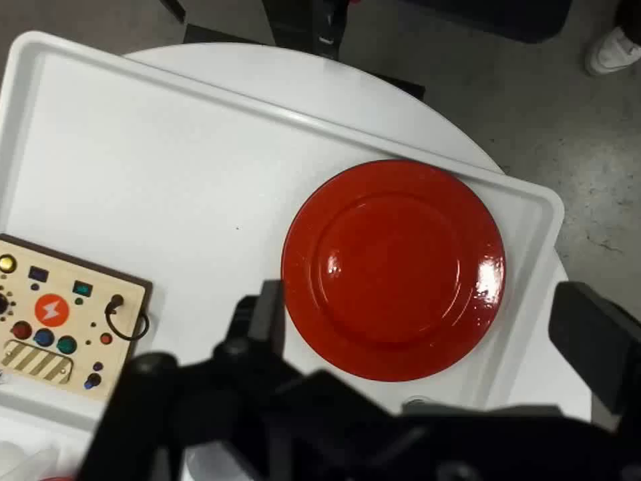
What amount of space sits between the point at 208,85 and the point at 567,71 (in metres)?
1.135

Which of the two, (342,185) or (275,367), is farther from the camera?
(342,185)

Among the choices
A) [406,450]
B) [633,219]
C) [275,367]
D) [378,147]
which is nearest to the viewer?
[406,450]

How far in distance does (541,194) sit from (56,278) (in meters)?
0.564

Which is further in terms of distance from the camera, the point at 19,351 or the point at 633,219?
the point at 633,219

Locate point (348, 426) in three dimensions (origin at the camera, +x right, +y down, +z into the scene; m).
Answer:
(0.005, 0.032, 0.085)

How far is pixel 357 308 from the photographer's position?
1.930 ft

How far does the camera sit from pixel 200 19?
1.319m

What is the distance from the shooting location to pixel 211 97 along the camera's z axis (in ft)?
1.832

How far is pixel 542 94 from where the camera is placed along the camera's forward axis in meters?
1.324

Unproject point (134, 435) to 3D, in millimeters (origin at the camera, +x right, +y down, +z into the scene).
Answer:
(-33, 35, 87)

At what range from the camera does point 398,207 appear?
574 millimetres

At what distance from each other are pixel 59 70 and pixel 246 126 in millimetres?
225

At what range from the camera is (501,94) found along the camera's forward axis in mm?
1326

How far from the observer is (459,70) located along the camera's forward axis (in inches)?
52.05

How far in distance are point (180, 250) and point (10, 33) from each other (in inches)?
45.00

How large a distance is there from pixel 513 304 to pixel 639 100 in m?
1.072

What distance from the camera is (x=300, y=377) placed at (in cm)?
9.9

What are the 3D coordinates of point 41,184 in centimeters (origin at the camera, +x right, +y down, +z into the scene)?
(-33.1, -6.7, 58.3)

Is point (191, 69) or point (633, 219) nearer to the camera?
point (191, 69)

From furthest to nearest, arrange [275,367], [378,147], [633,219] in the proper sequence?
[633,219] > [378,147] > [275,367]

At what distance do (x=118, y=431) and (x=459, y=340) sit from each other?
0.537 meters

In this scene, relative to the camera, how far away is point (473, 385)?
60.2 centimetres
